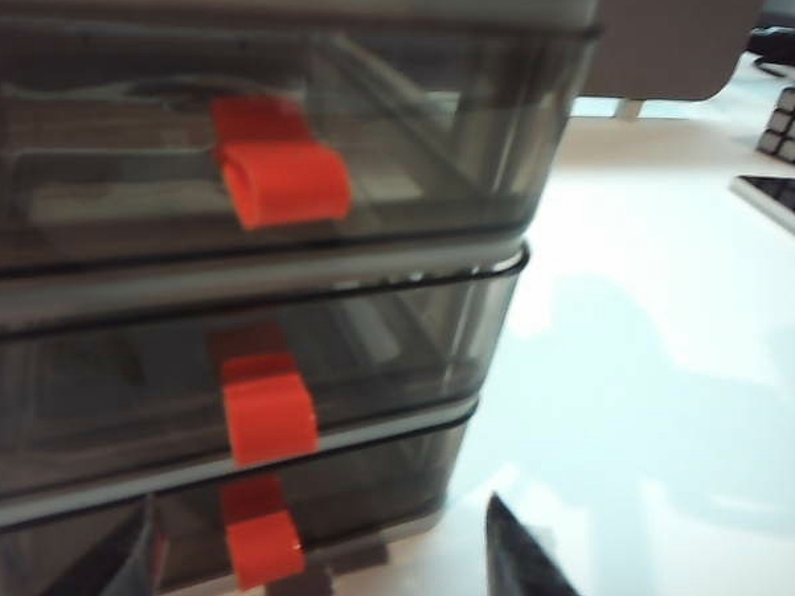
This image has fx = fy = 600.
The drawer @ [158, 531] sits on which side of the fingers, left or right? left
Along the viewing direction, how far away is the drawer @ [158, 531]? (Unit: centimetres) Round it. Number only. 9
